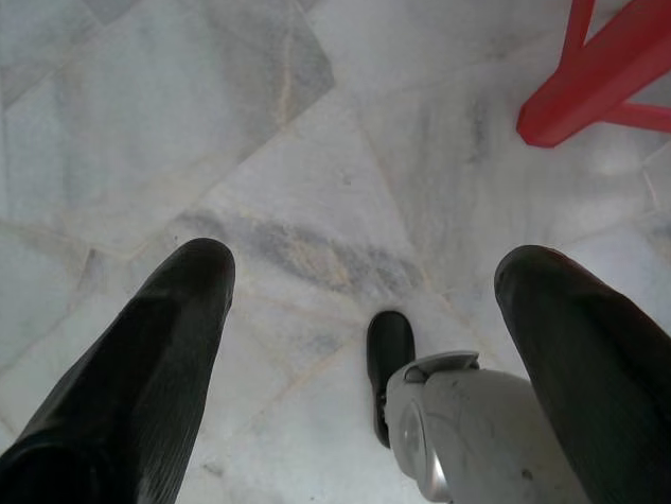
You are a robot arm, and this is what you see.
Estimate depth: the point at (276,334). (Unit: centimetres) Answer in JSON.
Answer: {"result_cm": 64.0}
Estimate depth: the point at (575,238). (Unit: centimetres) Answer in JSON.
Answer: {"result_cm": 62.5}
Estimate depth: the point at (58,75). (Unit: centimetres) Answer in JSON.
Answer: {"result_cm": 69.6}
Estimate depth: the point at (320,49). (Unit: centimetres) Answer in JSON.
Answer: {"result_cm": 66.7}
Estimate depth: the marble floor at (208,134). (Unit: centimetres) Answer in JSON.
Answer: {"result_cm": 67.1}
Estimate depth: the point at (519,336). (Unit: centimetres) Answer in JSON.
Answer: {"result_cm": 9.2}
